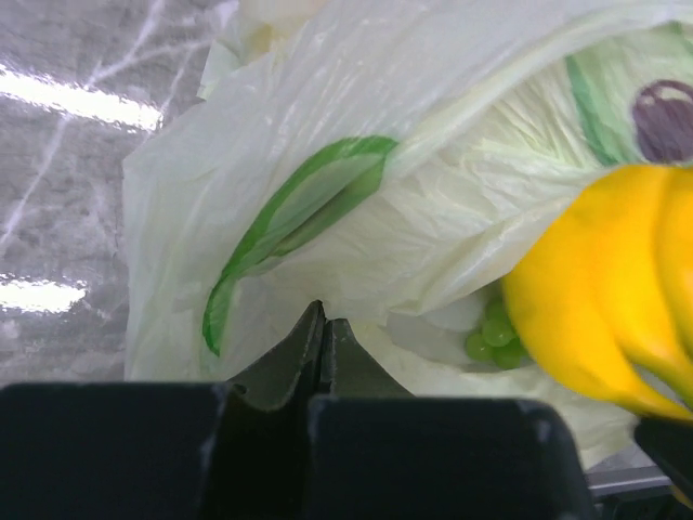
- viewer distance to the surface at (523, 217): 135 millimetres
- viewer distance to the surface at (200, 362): 175 millimetres
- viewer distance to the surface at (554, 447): 31 millimetres
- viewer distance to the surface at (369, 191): 131 millimetres
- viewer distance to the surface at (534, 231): 136 millimetres
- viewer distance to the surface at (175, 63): 193 millimetres
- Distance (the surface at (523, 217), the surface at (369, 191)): 50 millimetres
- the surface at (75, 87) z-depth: 179 millimetres
